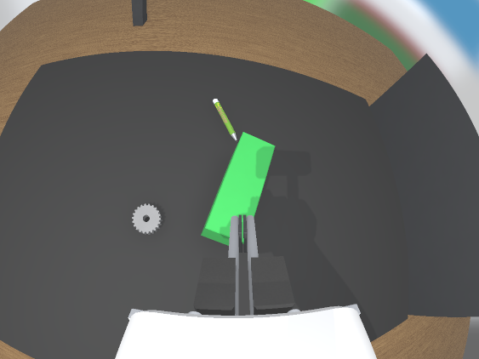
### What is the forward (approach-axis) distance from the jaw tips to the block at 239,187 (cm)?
Approximately 9.8 cm.

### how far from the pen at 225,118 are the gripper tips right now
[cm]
Approximately 25.4 cm.

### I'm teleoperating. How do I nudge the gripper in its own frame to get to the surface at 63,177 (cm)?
Left by 29.4 cm, up by 0.1 cm, forward by 11.4 cm.

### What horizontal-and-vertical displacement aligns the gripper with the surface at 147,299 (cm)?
Left by 12.8 cm, down by 15.1 cm.

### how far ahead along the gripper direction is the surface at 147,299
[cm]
Approximately 3.0 cm.

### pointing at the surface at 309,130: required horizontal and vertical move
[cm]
Right by 14.5 cm, up by 3.4 cm.

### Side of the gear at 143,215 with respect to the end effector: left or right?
Left.

